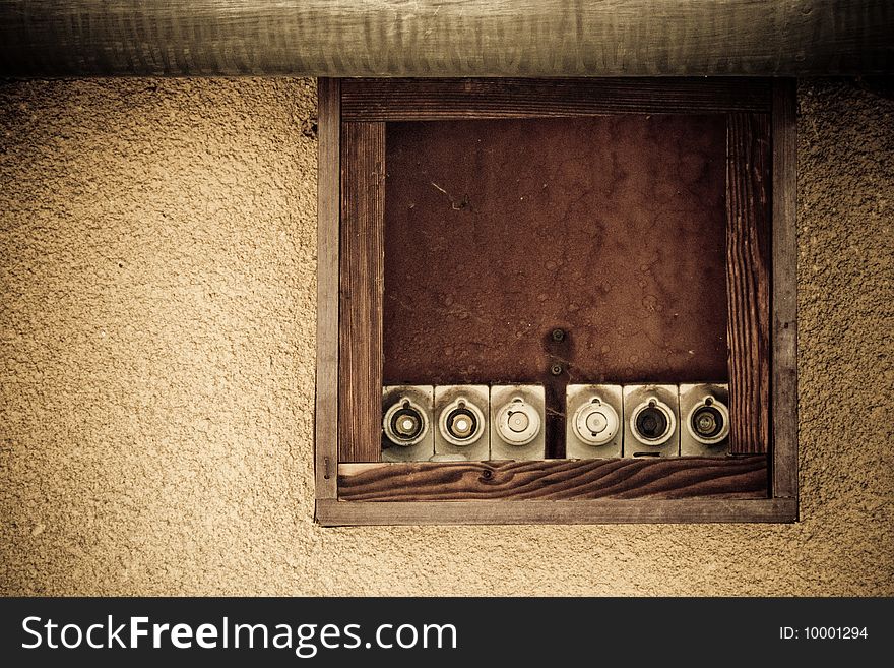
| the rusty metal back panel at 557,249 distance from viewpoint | 84 cm |
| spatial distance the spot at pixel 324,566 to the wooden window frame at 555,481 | 26 cm |
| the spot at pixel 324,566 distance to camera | 93 cm |
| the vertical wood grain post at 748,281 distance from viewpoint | 82 cm |
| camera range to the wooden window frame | 83 cm |
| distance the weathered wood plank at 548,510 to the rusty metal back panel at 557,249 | 23 cm |
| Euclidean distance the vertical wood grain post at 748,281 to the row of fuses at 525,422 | 23 cm |
